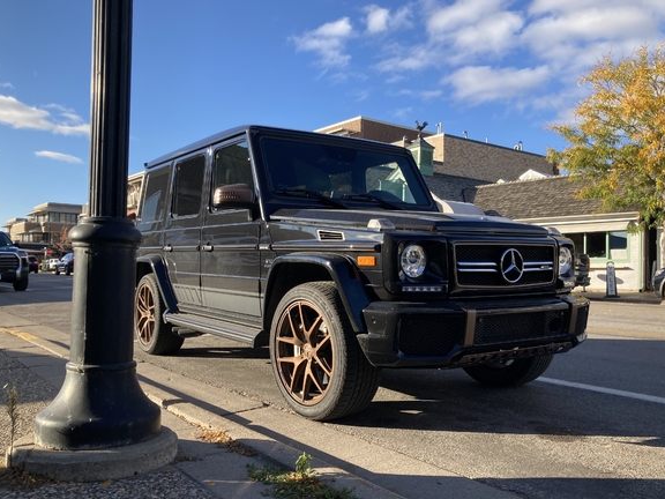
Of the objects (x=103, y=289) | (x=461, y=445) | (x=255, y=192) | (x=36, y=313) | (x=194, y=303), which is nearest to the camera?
(x=103, y=289)

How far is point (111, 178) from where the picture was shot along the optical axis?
3.17m

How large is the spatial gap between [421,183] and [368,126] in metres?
44.9

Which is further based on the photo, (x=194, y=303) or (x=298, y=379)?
(x=194, y=303)

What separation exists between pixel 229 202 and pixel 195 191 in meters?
1.53

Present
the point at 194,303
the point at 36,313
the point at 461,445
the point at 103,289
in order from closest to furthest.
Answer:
the point at 103,289 < the point at 461,445 < the point at 194,303 < the point at 36,313

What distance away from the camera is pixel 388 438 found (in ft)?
12.8

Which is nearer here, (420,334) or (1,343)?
(420,334)

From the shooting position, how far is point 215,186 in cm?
573

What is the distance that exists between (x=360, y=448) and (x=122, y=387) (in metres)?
1.38

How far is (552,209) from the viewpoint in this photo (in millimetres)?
24593

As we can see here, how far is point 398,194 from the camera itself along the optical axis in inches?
219

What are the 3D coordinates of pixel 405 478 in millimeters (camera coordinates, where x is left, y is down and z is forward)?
(-371, 1161, 3163)

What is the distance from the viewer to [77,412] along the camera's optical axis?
3012 mm

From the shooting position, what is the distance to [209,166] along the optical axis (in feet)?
19.1

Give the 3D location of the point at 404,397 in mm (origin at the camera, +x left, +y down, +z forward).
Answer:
(-573, 1179, 4962)

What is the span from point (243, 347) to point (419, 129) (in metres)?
41.3

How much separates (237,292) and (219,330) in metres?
0.34

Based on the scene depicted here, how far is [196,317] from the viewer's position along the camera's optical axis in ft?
19.0

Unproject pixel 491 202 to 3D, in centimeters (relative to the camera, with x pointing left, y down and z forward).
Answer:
(-732, -216, 2875)

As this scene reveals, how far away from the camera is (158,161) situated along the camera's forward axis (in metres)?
7.09

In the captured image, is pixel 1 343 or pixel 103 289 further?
pixel 1 343

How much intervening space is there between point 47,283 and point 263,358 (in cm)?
2060
